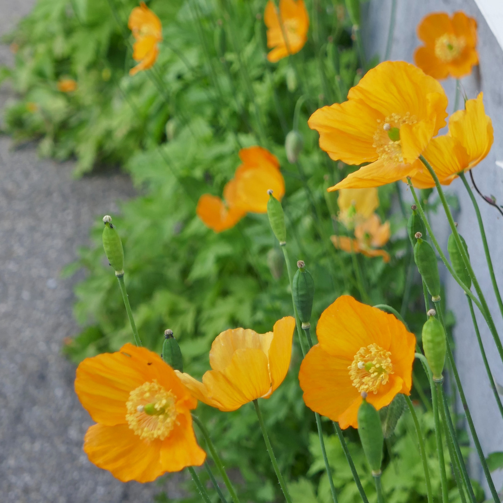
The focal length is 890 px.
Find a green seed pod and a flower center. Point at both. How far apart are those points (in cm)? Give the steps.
Green seed pod: pixel (371, 435), depth ~ 32.7 cm
Flower center: pixel (151, 411), depth ~ 35.5 cm
Difference across the image ~ 8.4 cm
Depth difference = 35.5 - 32.7 = 2.8 cm
Straight-line distance = sqrt(difference across the image**2 + depth difference**2) = sqrt(8.4**2 + 2.8**2) = 8.9 cm
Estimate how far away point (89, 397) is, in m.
0.359
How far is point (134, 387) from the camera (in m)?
0.366
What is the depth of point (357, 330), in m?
0.368
